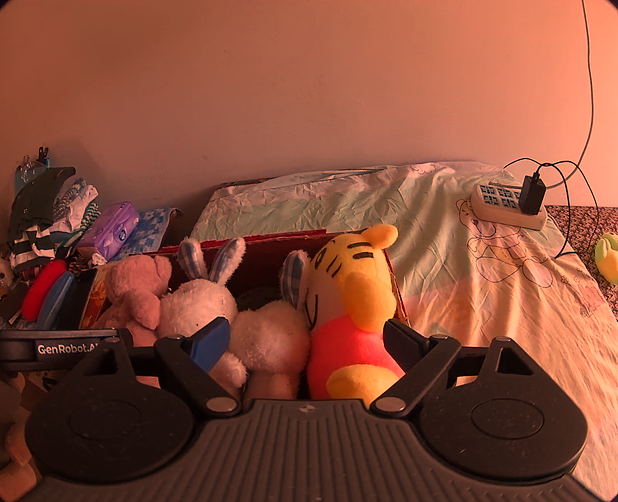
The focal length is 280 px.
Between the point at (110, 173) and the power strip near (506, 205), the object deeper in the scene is the point at (110, 173).
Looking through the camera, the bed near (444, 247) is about 443 millimeters away.
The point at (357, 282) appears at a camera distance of 198 millimeters.
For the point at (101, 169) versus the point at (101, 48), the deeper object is the point at (101, 169).
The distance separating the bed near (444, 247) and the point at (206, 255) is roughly 367 millimeters.
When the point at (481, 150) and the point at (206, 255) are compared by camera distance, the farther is the point at (481, 150).
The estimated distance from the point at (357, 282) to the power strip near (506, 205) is 458 millimeters.
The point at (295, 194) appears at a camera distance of 608 millimeters.
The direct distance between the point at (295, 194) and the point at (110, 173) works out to 564 millimeters.
